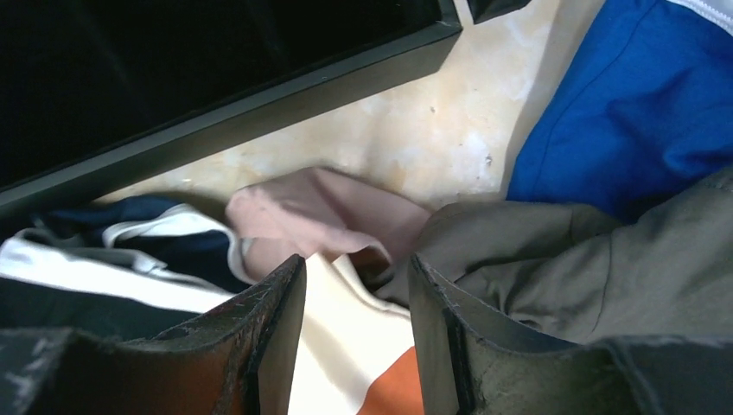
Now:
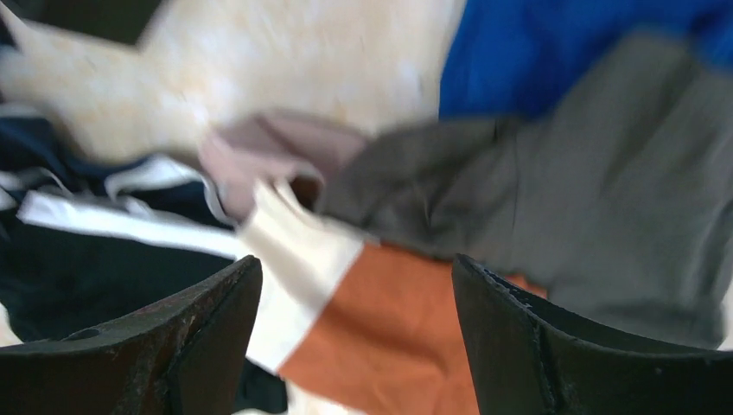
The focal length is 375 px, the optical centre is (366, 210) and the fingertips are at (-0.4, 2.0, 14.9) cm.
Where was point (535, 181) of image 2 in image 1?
[628, 289]
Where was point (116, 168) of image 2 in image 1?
[116, 210]
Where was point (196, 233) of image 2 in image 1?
[217, 299]
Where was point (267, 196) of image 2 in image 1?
[319, 268]
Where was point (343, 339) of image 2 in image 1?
out of view
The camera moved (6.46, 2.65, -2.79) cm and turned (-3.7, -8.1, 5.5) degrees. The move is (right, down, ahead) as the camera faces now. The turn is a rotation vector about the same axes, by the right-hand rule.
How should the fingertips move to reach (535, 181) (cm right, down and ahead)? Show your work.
Same point in image 1: (628, 289)
Lens distortion: small
Corrected for the turn = (628, 289) rotated by (3.7, 8.1, -5.5) degrees = (719, 241)
Disparity in x = 719 - 535 = 184 px
Pixels from centre = 719 - 366 = 353 px
Depth = (focal length * move right - pixels from centre * move ahead) / disparity = (375 * 6.46 - 353 * (-2.79)) / 184 = (2422.5 - (-984.87)) / 184 = 3407.37 / 184 = 18.5 cm
Right of the camera = (x - centre x) * depth / focal length = (535 - 366) * 18.5 / 375 = 8.3 cm
Down from the camera = (y - centre y) * depth / focal length = (181 - 210) * 18.5 / 375 = -1.4 cm
Offset = (right, down, depth) - fingertips = (8.3, -1.4, 18.5) - (-0.4, 2.0, 14.9) = (8.7, -3.4, 3.6) cm
Would the fingertips close on that exact spot? no
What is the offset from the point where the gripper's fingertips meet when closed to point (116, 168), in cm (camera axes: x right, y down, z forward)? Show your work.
Same point in image 1: (116, 210)
Lens distortion: small
Corrected for the turn = (116, 210) rotated by (3.7, 8.1, -5.5) degrees = (186, 206)
Disparity in x = 186 - 116 = 70 px
Pixels from centre = 186 - 366 = -180 px
Depth = (focal length * move right - pixels from centre * move ahead) / disparity = (375 * 6.46 - (-180) * (-2.79)) / 70 = (2422.5 - 502.2) / 70 = 1920.3 / 70 = 27.4 cm
Right of the camera ≈ -18.6 cm
Down from the camera ≈ -3.1 cm
Offset = (right, down, depth) - fingertips = (-18.6, -3.1, 27.4) - (-0.4, 2.0, 14.9) = (-18.2, -5.1, 12.5) cm
Would the fingertips close on that exact spot? no
